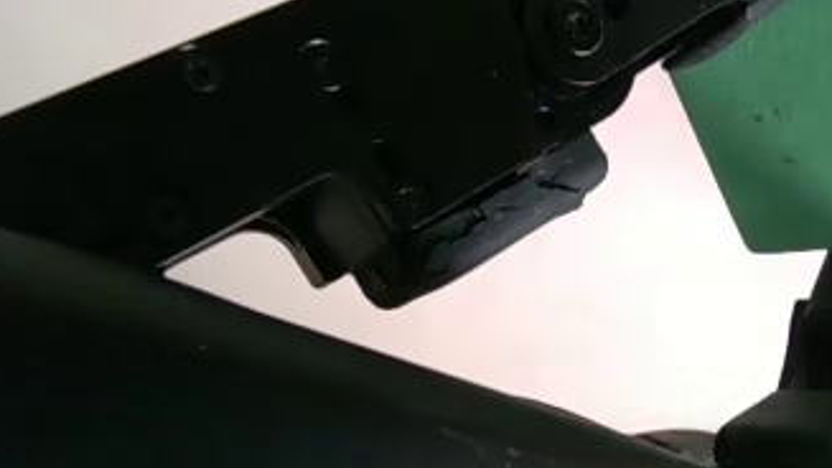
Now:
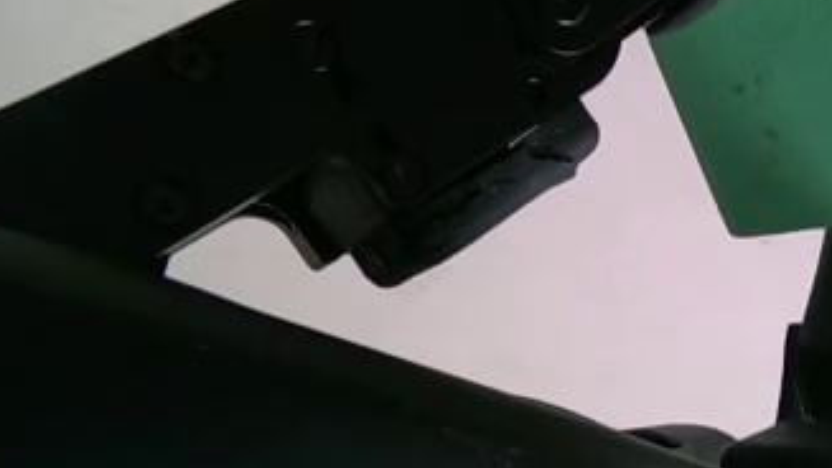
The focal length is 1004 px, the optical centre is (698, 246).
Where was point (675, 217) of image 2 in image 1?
out of view
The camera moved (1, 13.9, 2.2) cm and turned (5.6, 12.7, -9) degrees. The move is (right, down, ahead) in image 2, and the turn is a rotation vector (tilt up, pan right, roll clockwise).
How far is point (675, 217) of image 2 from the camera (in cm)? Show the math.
Same point in image 1: out of view, so can't triangulate
Depth by eye ≈ 40.6 cm
